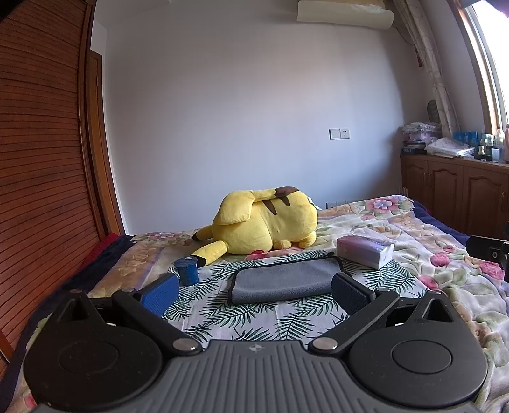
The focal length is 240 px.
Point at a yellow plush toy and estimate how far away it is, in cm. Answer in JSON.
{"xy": [266, 220], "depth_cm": 85.1}
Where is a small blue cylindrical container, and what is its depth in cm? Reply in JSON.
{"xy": [186, 266], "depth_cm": 62.4}
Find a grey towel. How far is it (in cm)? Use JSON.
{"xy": [282, 281], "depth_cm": 59.5}
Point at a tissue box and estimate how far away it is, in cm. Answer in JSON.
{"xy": [373, 253], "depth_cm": 58.1}
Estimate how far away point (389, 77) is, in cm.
159.9
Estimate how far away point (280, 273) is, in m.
0.64
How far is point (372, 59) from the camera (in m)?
1.56
